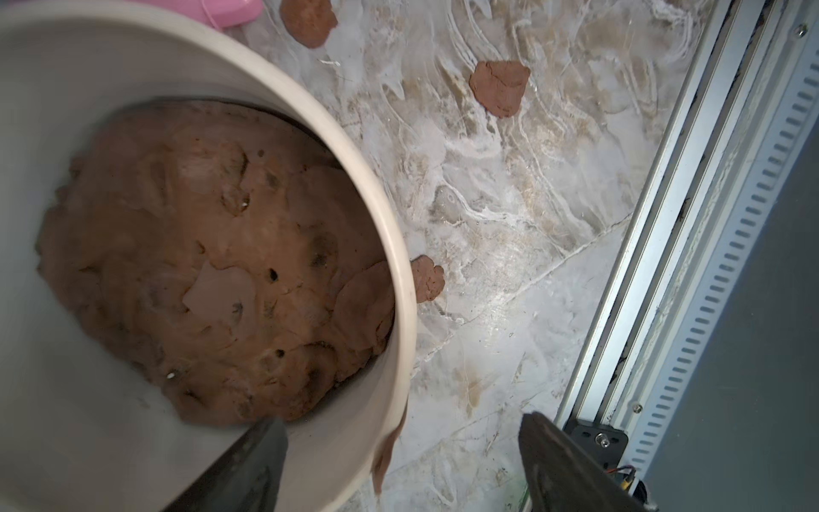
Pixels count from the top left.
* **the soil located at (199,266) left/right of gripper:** left
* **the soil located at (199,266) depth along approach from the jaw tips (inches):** 3.0
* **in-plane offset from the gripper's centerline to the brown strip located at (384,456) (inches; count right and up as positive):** [-0.3, -1.1]
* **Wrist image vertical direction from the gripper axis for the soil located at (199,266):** up
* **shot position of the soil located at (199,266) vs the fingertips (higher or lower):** higher
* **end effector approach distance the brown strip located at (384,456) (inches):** 0.4
